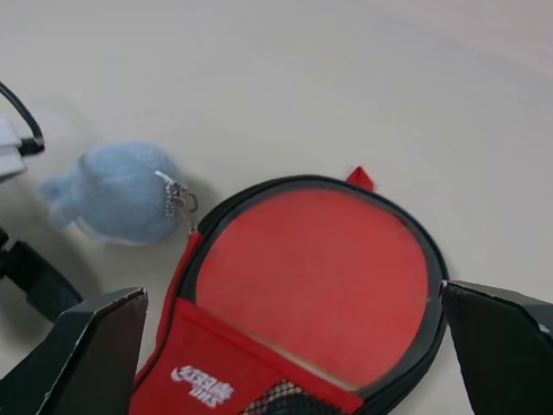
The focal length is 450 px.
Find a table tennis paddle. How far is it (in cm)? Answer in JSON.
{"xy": [312, 277], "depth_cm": 29.7}
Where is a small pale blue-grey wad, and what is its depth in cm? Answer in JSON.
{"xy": [117, 191], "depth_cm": 29.1}
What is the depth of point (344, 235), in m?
0.31
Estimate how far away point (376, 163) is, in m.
0.37
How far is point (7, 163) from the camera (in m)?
0.22
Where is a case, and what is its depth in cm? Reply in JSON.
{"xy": [282, 343], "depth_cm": 27.1}
